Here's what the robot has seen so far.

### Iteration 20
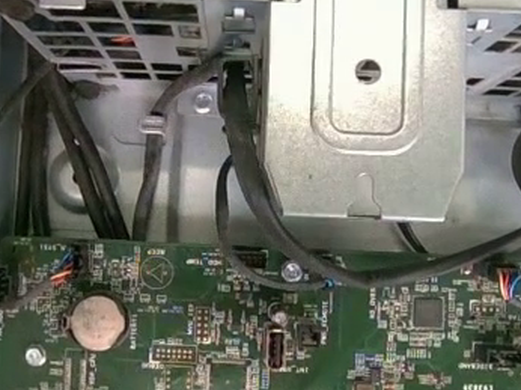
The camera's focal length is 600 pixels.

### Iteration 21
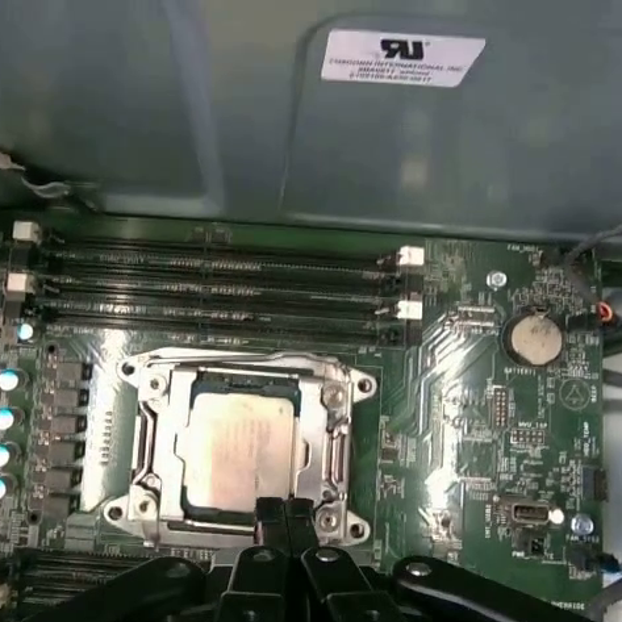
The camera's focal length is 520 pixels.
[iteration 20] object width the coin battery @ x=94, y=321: 2.2 centimetres
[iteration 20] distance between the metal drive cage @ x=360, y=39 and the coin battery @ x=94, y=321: 13.6 centimetres
